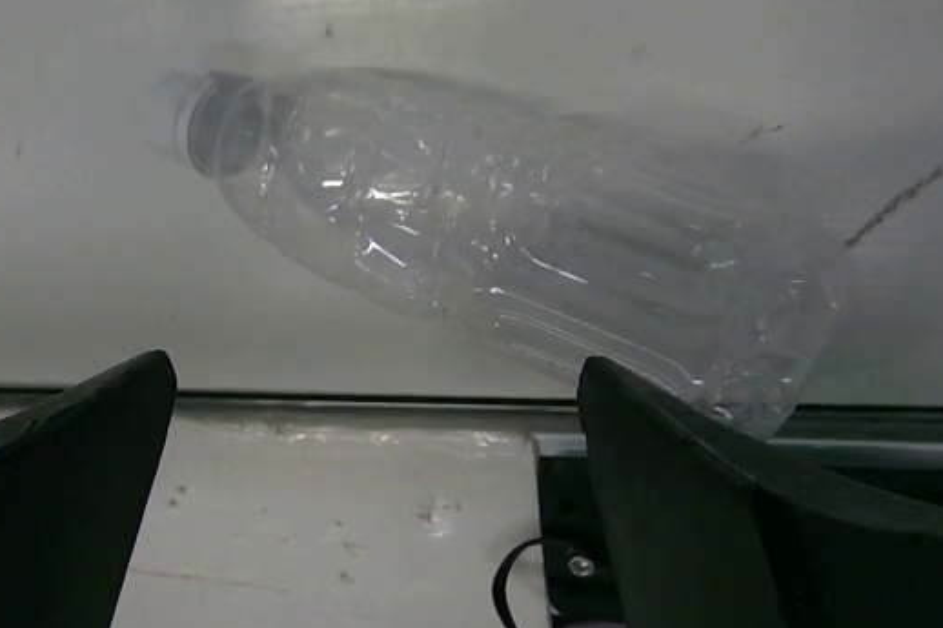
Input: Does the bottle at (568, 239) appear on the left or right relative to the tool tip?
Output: Right for the bottle at (568, 239).
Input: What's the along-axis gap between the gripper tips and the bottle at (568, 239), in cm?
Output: The bottle at (568, 239): 8.2 cm.
